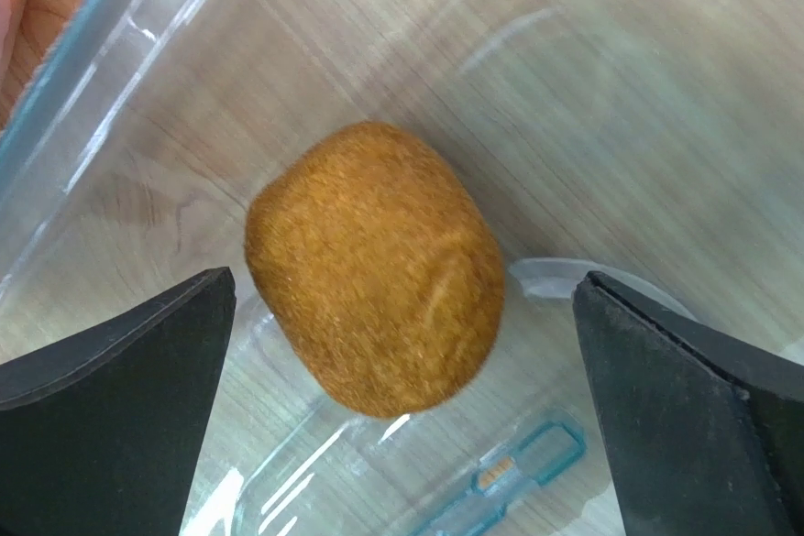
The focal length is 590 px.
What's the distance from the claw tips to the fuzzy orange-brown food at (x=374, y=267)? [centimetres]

approx 3.0 cm

